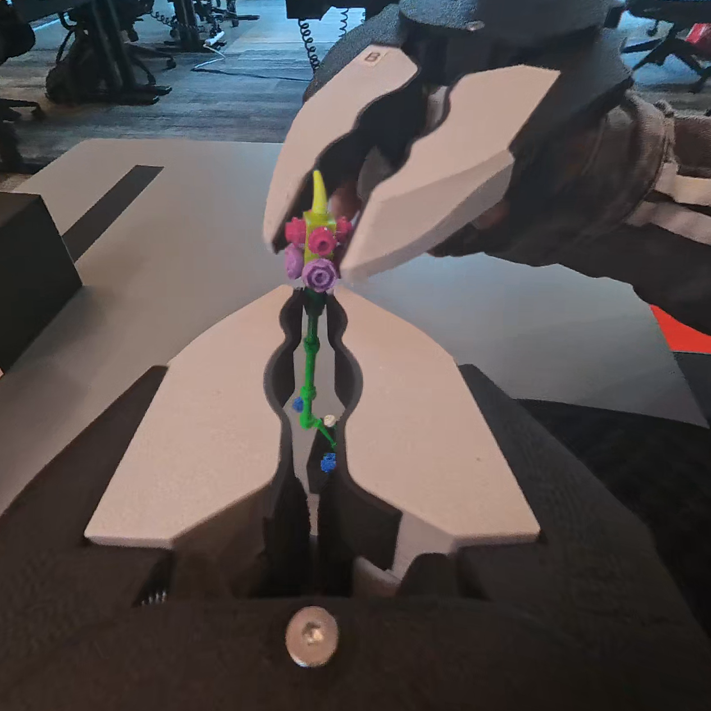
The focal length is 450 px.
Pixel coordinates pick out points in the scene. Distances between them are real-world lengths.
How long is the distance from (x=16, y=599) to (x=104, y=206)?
1.972ft

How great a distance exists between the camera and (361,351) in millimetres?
100

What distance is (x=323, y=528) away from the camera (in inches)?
10.90

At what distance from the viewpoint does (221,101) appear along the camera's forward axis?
2747mm

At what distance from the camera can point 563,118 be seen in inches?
4.98

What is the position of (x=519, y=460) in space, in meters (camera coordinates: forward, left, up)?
(0.078, -0.026, -0.017)

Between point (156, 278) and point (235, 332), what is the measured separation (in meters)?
0.39

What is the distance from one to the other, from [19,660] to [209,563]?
0.072 ft

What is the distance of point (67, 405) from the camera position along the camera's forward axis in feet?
1.09

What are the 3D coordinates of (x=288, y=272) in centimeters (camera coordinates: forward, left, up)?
(12.3, 1.9, 2.3)

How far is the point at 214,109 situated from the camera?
265.7cm

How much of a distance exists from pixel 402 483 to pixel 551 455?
1.03 inches

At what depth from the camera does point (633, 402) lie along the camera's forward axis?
13.55 inches

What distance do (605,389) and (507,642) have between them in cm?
34.1

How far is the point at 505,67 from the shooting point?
5.98 inches

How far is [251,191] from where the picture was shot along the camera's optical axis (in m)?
0.56

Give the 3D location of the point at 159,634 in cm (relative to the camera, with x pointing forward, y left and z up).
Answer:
(5.0, 2.2, -3.0)
